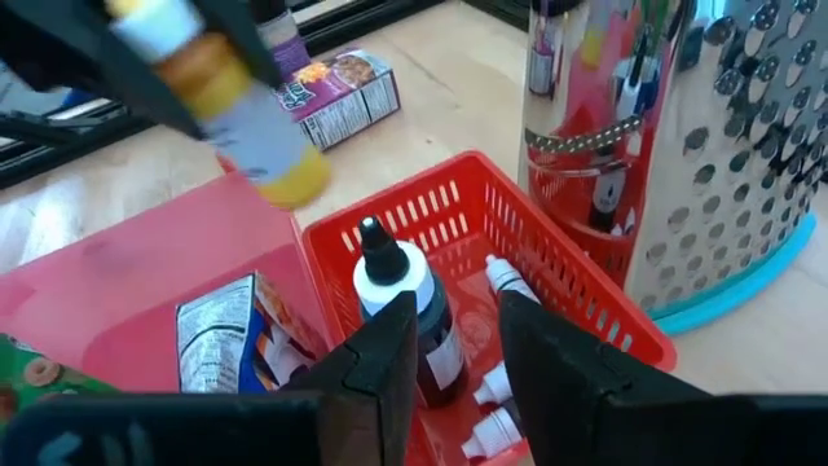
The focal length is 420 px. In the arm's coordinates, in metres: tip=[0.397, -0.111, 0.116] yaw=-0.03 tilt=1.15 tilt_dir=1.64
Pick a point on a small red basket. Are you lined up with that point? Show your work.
Small red basket: pixel (458, 211)
Where the gripper would land if lowered straight down: (491, 434)
Offset right in the picture ≈ -0.002 m
Offset up in the picture ≈ 0.124 m
Picture right, in the arm's axes = (cos(yaw), sin(yaw)) = (cos(-0.03), sin(-0.03)) = (1.000, -0.030)
Picture up, in the arm's axes = (-sin(yaw), cos(yaw)) = (0.030, 1.000)
Move = offset right · picture right + offset up · picture up = -0.002 · (1.000, -0.030) + 0.124 · (0.030, 1.000) = (0.002, 0.124) m
Target = tip + move = (0.397, -0.111) + (0.002, 0.124) = (0.399, 0.013) m
Distance to move = √(0.002² + 0.124²) = 0.124 m
Lined up (within 0.02 m)? 0.124 ≥ 0.02, so no
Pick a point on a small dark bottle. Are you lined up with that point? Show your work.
Small dark bottle: pixel (392, 271)
Where the gripper would land if lowered straight down: (491, 434)
Offset right in the picture ≈ -0.020 m
Offset up in the picture ≈ 0.021 m
Picture right, in the arm's axes = (cos(yaw), sin(yaw)) = (cos(-0.03), sin(-0.03)) = (1.000, -0.030)
Picture up, in the arm's axes = (-sin(yaw), cos(yaw)) = (0.030, 1.000)
Move = offset right · picture right + offset up · picture up = -0.020 · (1.000, -0.030) + 0.021 · (0.030, 1.000) = (-0.019, 0.022) m
Target = tip + move = (0.397, -0.111) + (-0.019, 0.022) = (0.378, -0.089) m
Distance to move = √((-0.019)² + 0.022²) = 0.029 m
Lined up (within 0.02 m)? 0.029 ≥ 0.02, so no
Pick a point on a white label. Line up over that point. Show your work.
White label: pixel (254, 133)
Where the gripper would land if lowered straight down: (491, 434)
Offset right in the picture ≈ -0.071 m
Offset up in the picture ≈ 0.081 m
Picture right, in the arm's axes = (cos(yaw), sin(yaw)) = (cos(-0.03), sin(-0.03)) = (1.000, -0.030)
Picture up, in the arm's axes = (-sin(yaw), cos(yaw)) = (0.030, 1.000)
Move = offset right · picture right + offset up · picture up = -0.071 · (1.000, -0.030) + 0.081 · (0.030, 1.000) = (-0.069, 0.083) m
Target = tip + move = (0.397, -0.111) + (-0.069, 0.083) = (0.328, -0.028) m
Distance to move = √((-0.069)² + 0.083²) = 0.108 m
Already lined up (within 0.02 m)? 0.108 ≥ 0.02, so no
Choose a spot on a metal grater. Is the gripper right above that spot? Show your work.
Metal grater: pixel (734, 117)
Where the gripper would land if lowered straight down: (491, 434)
Offset right in the picture ≈ 0.093 m
Offset up in the picture ≈ 0.054 m
Picture right, in the arm's axes = (cos(yaw), sin(yaw)) = (cos(-0.03), sin(-0.03)) = (1.000, -0.030)
Picture up, in the arm's axes = (-sin(yaw), cos(yaw)) = (0.030, 1.000)
Move = offset right · picture right + offset up · picture up = 0.093 · (1.000, -0.030) + 0.054 · (0.030, 1.000) = (0.095, 0.051) m
Target = tip + move = (0.397, -0.111) + (0.095, 0.051) = (0.492, -0.060) m
Distance to move = √(0.095² + 0.051²) = 0.108 m
Lined up (within 0.02 m)? 0.108 ≥ 0.02, so no
